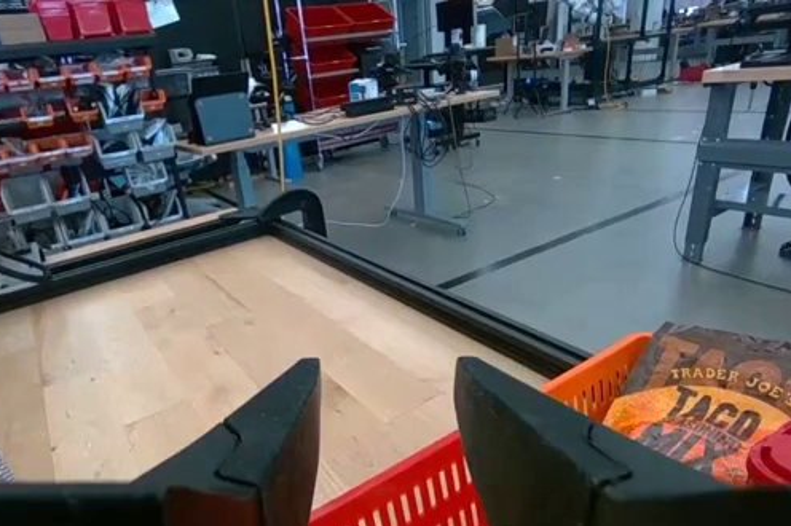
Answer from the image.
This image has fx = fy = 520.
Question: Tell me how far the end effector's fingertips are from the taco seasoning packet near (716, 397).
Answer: 21.5cm

